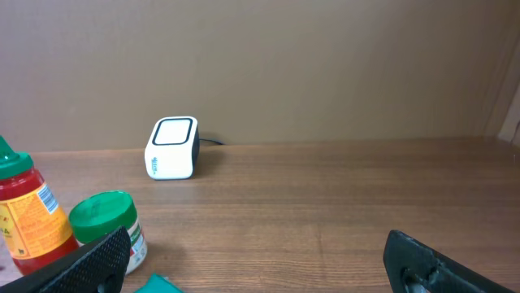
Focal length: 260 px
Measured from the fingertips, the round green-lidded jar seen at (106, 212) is 25.9 centimetres away.
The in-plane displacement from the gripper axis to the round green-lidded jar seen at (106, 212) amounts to 16.8 centimetres left and 11.5 centimetres down.
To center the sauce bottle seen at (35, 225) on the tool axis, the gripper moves 23.2 centimetres left and 11.7 centimetres down.
